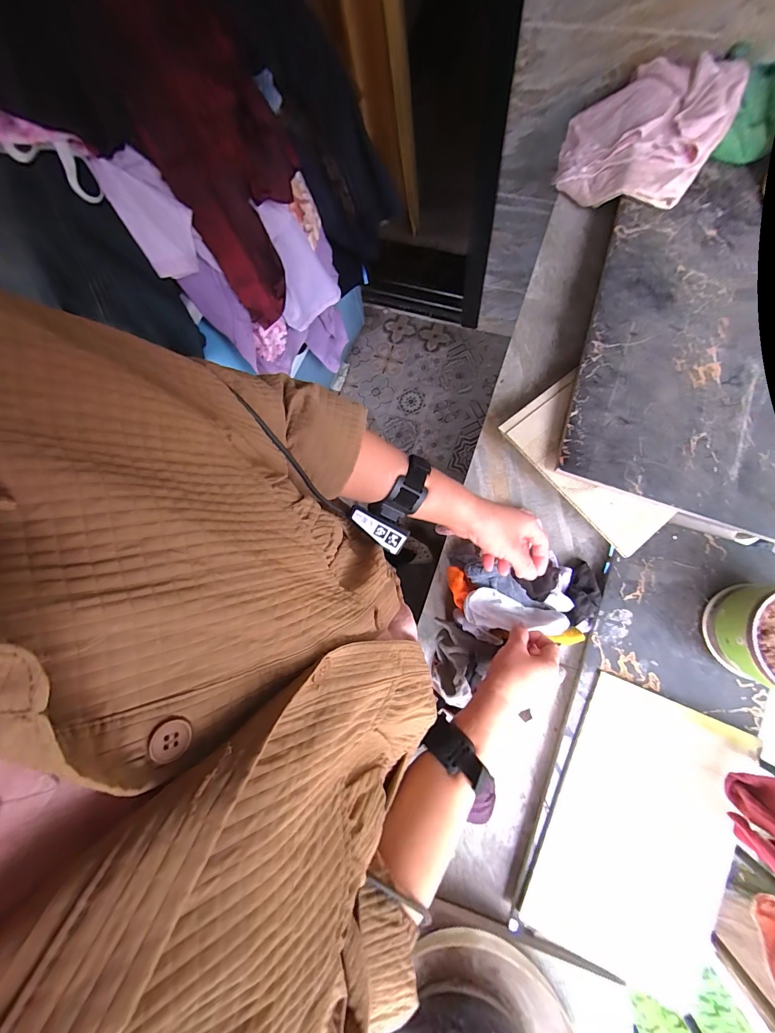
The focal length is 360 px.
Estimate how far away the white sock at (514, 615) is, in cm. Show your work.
Endpoints: (463, 611), (568, 619)
True size ≈ 14.6 cm
Size in pixels = sqrt((568 - 463)^2 + (619 - 611)^2) = 105 px
Depth = focal length * true size / size in pixels = 360 * 14.6 / 105 = 50.1 cm
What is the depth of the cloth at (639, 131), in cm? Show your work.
Endpoints: (702, 53), (597, 207)
True size ≈ 33.0 cm
Size in pixels = sqrt((702 - 597)^2 + (207 - 53)^2) = 186 px
Depth = focal length * true size / size in pixels = 360 * 33.0 / 186 = 63.9 cm
